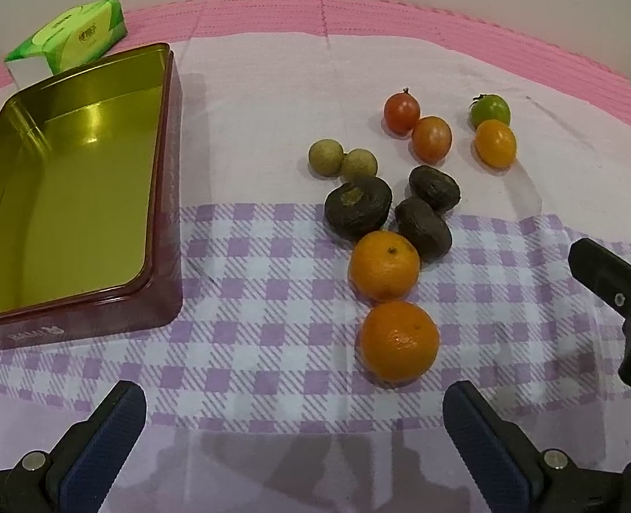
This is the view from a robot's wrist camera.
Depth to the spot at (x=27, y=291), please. 185 millimetres
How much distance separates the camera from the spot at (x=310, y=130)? 264 millimetres
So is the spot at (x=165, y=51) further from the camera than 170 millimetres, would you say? yes
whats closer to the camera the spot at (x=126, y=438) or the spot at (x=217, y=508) the spot at (x=126, y=438)
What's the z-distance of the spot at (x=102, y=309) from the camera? 146 millimetres
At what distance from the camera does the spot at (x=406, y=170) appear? 251 millimetres
